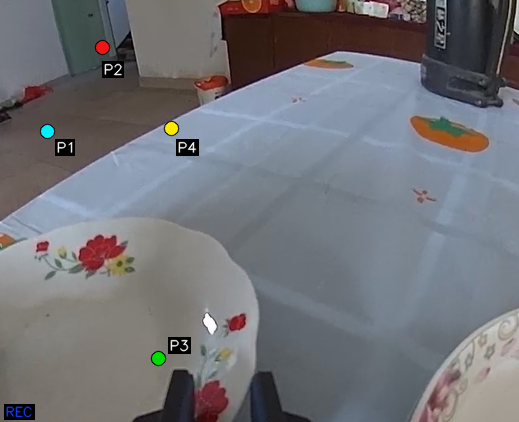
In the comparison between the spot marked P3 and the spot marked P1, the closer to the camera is the spot marked P3.
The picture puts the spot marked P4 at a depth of 0.4 m.
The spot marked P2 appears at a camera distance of 5.6 m.
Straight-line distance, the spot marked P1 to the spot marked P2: 3.1 m.
